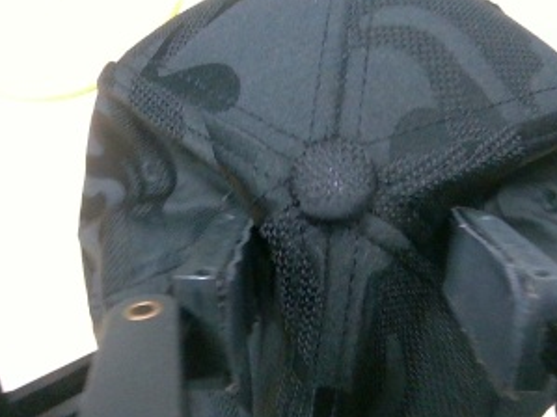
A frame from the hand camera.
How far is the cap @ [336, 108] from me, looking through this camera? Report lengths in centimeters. 9.3
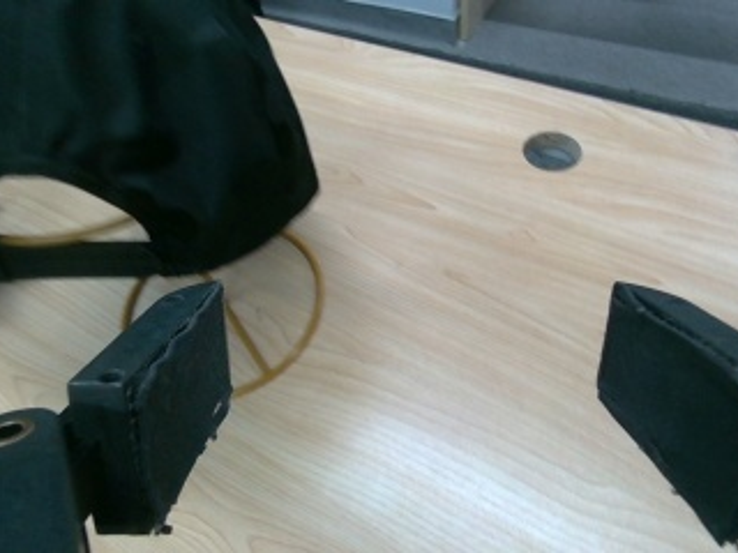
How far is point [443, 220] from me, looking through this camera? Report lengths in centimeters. 41.9
